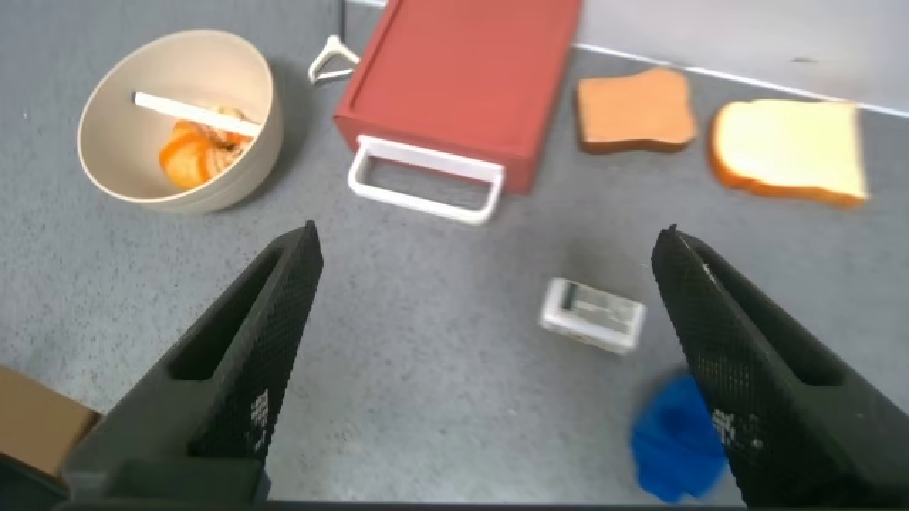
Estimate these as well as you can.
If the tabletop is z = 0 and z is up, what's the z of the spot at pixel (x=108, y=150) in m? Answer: 0.077
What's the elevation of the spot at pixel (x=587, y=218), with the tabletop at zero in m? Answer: 0.000
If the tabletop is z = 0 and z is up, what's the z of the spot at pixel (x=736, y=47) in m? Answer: 0.037
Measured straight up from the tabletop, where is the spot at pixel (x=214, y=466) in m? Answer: 0.371
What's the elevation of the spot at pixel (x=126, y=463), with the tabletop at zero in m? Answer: 0.373
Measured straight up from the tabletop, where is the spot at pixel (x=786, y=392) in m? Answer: 0.352
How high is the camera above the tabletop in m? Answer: 0.434
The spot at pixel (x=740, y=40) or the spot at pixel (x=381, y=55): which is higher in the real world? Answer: spot at pixel (x=381, y=55)
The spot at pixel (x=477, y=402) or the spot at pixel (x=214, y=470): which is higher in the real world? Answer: spot at pixel (x=214, y=470)
